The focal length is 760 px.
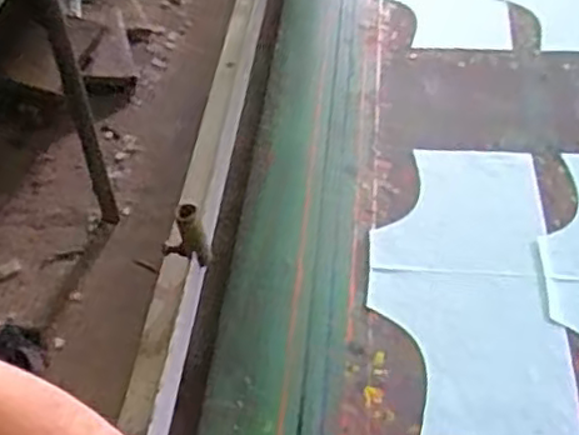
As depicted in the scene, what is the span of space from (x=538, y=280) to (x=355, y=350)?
0.178 m

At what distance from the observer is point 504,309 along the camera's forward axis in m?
0.629

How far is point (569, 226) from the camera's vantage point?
2.245 feet

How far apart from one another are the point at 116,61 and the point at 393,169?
176.1 cm

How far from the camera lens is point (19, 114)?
194.1 cm

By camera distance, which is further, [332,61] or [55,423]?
[332,61]

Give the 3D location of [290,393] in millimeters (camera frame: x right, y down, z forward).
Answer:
(1, 131, 572)

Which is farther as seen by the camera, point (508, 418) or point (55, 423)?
point (508, 418)

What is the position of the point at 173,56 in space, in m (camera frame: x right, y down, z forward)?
(-0.375, -0.519, 2.456)

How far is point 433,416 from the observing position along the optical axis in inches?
21.83

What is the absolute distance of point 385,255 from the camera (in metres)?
0.664

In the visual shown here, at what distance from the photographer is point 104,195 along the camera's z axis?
1.948 metres

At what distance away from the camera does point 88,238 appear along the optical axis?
1.895 m

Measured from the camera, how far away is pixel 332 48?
2.926 ft

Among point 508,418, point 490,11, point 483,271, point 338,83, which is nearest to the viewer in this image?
point 508,418

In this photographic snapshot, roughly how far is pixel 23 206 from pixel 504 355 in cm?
157.0

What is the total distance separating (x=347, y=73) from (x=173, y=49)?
5.848ft

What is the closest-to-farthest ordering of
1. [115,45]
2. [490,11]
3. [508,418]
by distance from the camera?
1. [508,418]
2. [490,11]
3. [115,45]

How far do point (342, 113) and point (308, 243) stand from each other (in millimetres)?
190

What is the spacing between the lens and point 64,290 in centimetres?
183.5

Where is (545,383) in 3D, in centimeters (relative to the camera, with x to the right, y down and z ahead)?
(19.2, 12.4, 57.6)

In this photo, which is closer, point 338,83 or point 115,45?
point 338,83

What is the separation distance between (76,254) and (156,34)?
1.019 m
